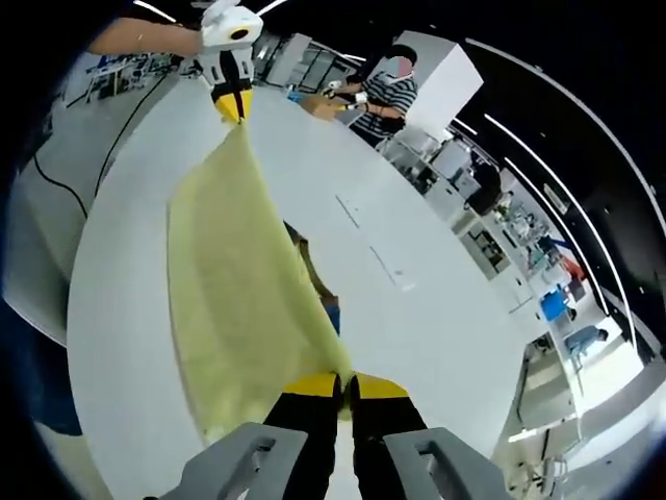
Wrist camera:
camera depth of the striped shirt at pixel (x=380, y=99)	1.141 m.
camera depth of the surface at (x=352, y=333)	0.314 m.
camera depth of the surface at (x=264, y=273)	0.155 m.
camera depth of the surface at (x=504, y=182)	4.224 m.
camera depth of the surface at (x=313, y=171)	0.575 m.
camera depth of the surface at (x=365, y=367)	0.288 m.
